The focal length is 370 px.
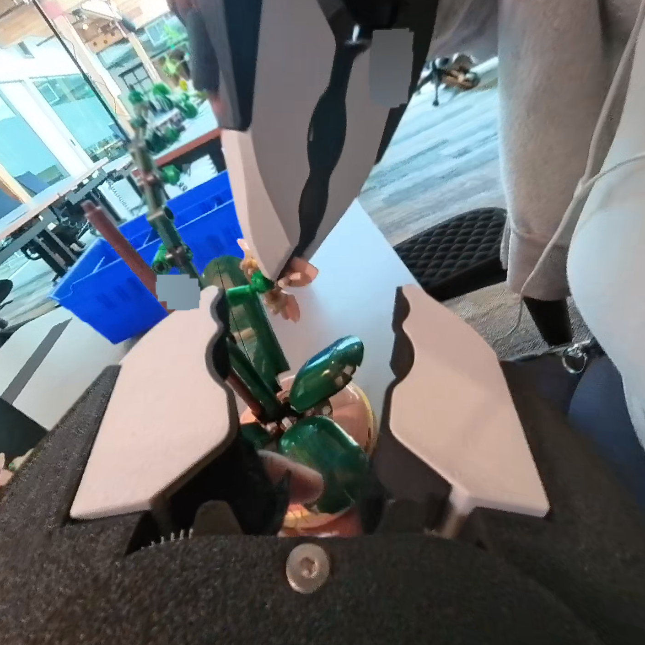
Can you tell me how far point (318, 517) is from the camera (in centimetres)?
17.2

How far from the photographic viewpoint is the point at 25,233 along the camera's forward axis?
2368 millimetres

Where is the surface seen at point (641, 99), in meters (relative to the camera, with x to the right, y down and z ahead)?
(0.126, -0.089, 0.149)

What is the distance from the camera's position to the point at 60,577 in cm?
5.2

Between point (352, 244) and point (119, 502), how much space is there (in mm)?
435

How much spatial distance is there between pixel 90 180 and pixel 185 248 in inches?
168.77

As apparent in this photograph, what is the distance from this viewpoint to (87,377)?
48.7cm

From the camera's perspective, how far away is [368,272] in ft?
1.34

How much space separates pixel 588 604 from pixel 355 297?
336 millimetres

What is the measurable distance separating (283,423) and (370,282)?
9.56 inches

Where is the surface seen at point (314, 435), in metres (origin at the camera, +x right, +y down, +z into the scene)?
(-0.004, 0.047, 0.156)

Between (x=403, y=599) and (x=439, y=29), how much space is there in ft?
0.95

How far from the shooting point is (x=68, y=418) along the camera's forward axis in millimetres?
75

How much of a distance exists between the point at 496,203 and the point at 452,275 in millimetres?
1513

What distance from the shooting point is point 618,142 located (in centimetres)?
16.3

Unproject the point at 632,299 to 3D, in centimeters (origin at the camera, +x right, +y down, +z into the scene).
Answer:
(12.6, -0.9, 15.5)

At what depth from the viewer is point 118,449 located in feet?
0.23

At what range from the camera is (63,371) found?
531 millimetres
